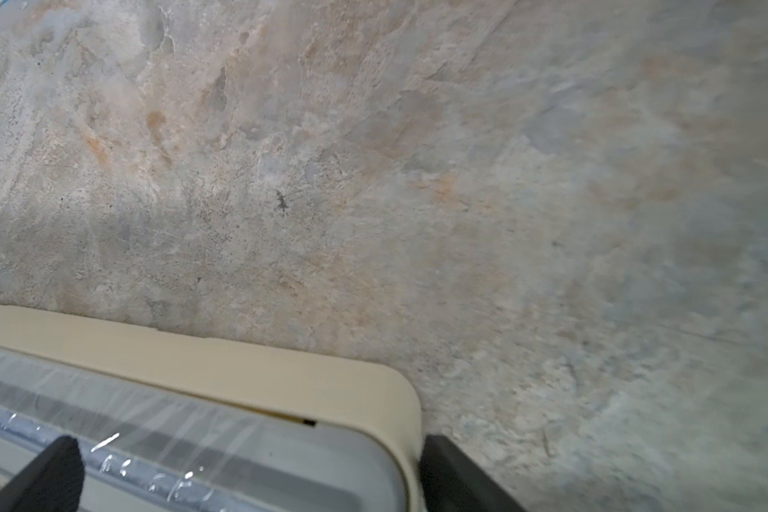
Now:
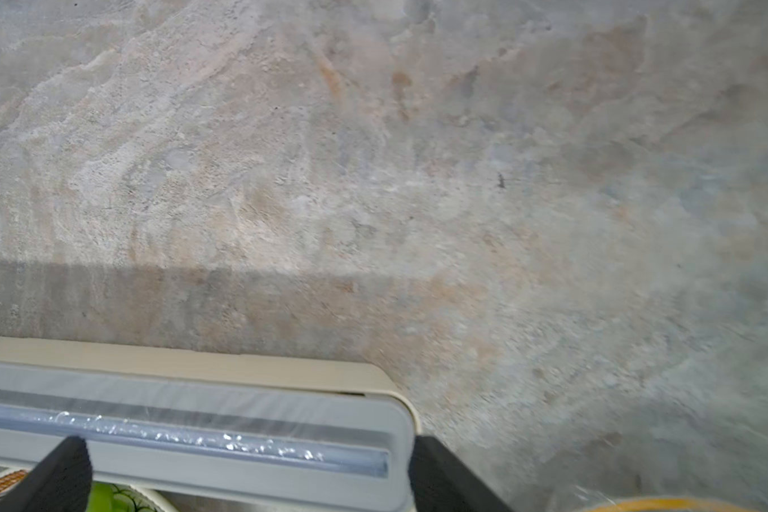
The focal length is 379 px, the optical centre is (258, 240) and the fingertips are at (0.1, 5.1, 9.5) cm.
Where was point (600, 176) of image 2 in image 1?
[400, 147]
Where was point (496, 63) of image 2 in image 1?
[241, 55]
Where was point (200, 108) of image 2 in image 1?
[10, 223]
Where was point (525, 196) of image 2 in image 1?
[313, 210]
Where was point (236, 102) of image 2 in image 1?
[32, 206]
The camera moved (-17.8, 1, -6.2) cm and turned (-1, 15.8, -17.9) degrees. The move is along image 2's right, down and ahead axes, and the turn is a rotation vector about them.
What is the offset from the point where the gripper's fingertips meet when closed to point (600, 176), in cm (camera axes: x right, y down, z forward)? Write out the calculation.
Same point in image 1: (400, 147)
Lens distortion: small
Corrected for the turn = (400, 147) rotated by (1, -15.8, 17.9) degrees = (312, 176)
Parallax in x = 312 - 600 = -288 px
Pixels from centre = 312 - 258 = 54 px
Depth = (focal length × move right - pixels from centre × move ahead) / parallax = (379 × (-17.8) - 54 × (-6.2)) / (-288) = (-6746.2 - (-334.8)) / (-288) = -6411.4 / (-288) = 22.3 cm
Right of the camera ≈ 20.2 cm
Down from the camera ≈ -3.5 cm
From the fingertips = (right, down, depth) - fingertips = (20.2, -3.5, 22.3) - (0.1, 5.1, 9.5) = (20.1, -8.6, 12.8) cm
If I closed now, would that point be between the fingertips? no
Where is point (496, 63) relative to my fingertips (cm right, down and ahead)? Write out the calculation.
Same point in image 1: (241, 55)
Lens distortion: small
Corrected for the turn = (241, 55) rotated by (1, -15.8, 17.9) degrees = (196, 28)
Parallax in x = 196 - 496 = -300 px
Pixels from centre = 196 - 258 = -62 px
Depth = (focal length × move right - pixels from centre × move ahead) / parallax = (379 × (-17.8) - (-62) × (-6.2)) / (-300) = (-6746.2 - 384.4) / (-300) = -7130.6 / (-300) = 23.8 cm
Right of the camera ≈ 15.0 cm
Down from the camera ≈ -10.4 cm
From the fingertips = (right, down, depth) - fingertips = (15.0, -10.4, 23.8) - (0.1, 5.1, 9.5) = (14.9, -15.5, 14.3) cm
If I closed now, would that point be between the fingertips? no
